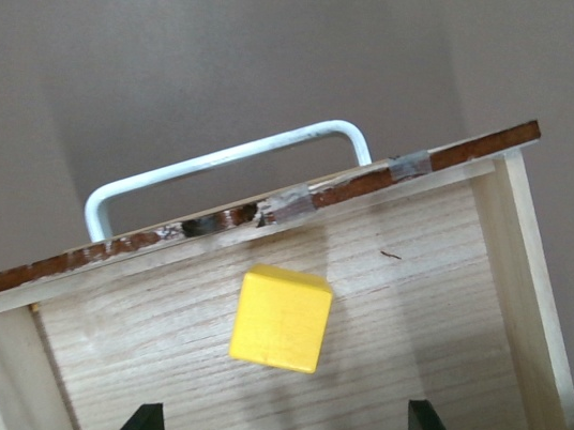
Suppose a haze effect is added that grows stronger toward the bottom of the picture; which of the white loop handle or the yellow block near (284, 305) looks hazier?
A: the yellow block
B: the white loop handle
A

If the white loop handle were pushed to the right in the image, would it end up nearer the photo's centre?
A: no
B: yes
B

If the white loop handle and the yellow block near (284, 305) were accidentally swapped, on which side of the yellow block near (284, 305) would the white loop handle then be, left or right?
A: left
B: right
B

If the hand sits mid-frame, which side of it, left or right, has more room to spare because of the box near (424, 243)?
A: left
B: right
A

